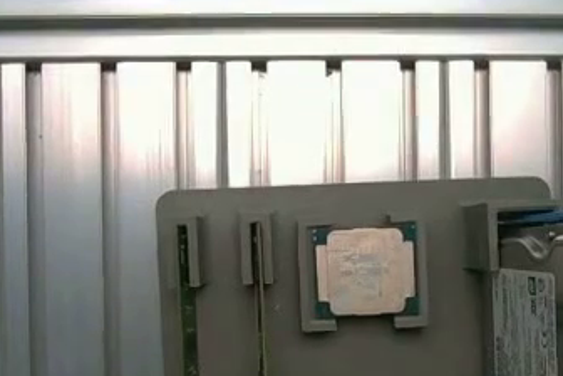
Is the breadth of the square silver processor at pixel column 362, row 262 smaller than 20mm? True or false?
Answer: False
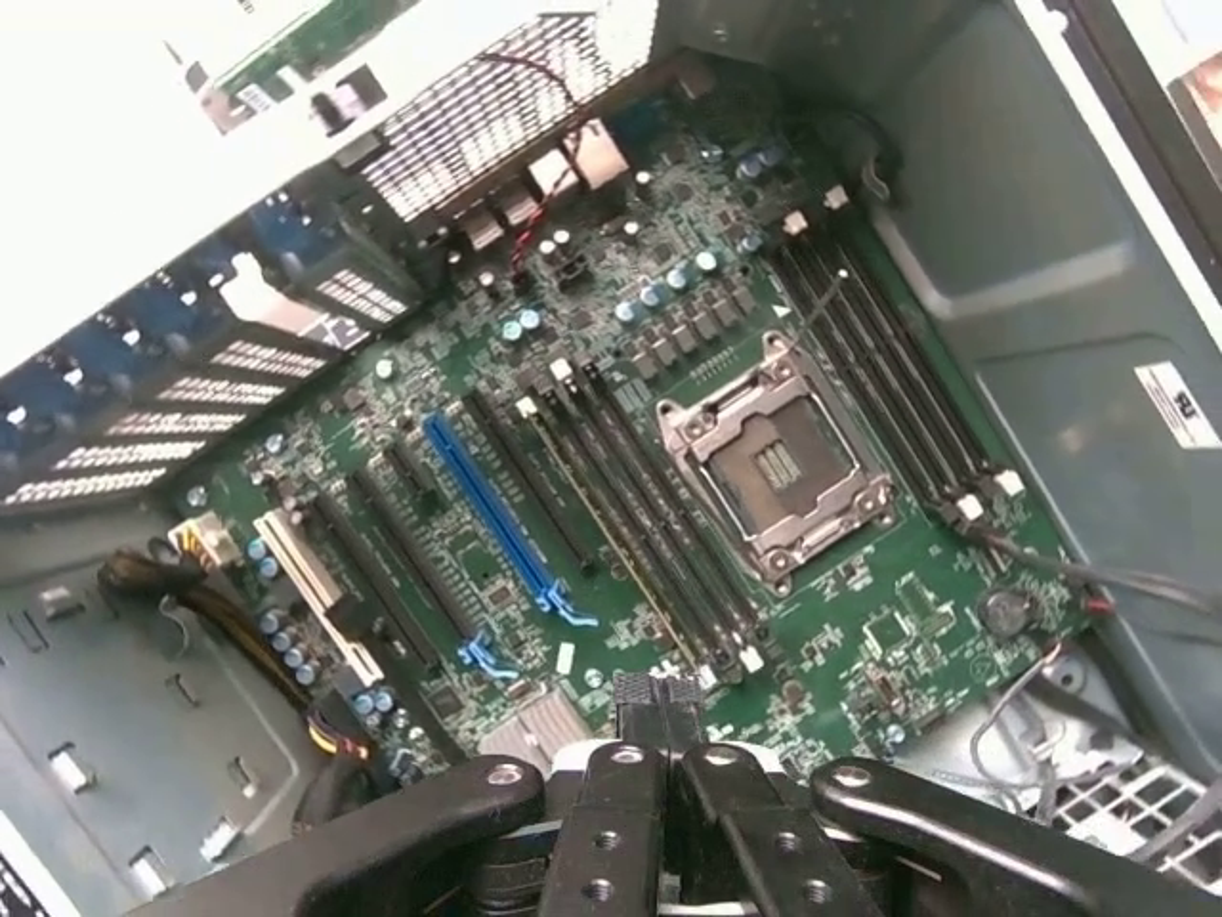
Is the breadth of the processor socket at pixel column 783, row 467 smaller than 30mm? True or false?
Answer: False
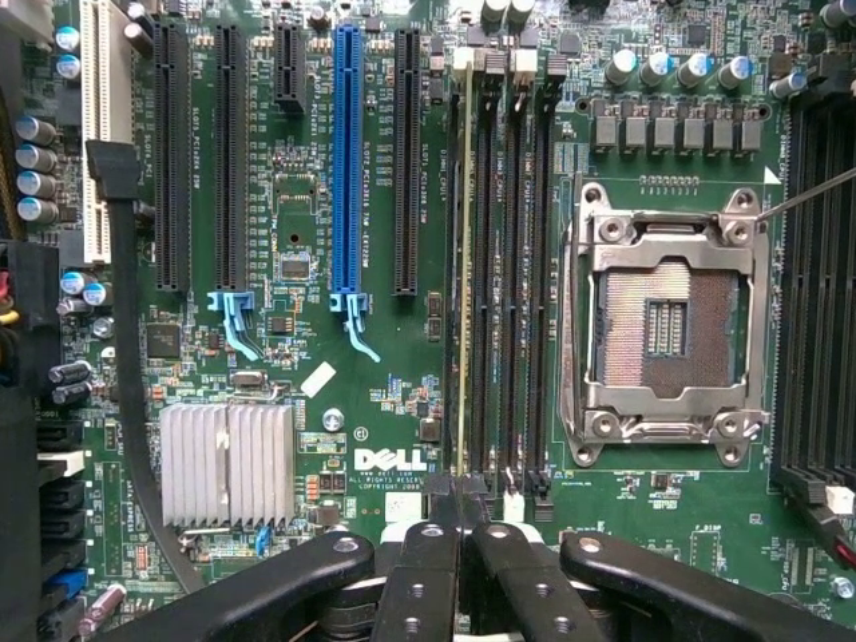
Is the breadth of the heatsink at pixel column 228, row 455 smaller than 30mm? True or false?
Answer: False
